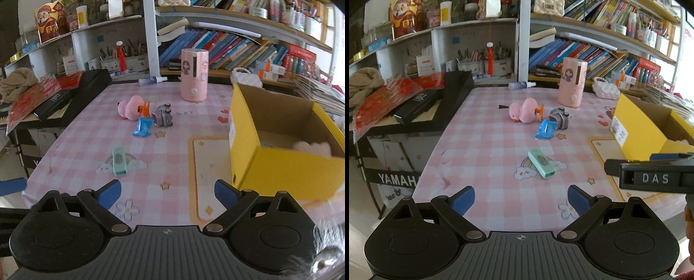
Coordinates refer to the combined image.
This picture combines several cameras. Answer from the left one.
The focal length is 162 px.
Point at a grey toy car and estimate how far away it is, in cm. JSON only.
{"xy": [163, 114], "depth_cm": 38.5}
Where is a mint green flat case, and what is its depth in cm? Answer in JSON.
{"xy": [119, 161], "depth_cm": 29.8}
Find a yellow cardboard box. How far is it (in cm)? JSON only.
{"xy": [280, 163], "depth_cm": 17.1}
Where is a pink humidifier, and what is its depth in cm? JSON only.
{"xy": [194, 75], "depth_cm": 44.9}
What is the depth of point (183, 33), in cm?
57.3
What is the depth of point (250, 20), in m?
0.511
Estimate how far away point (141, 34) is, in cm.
76.1
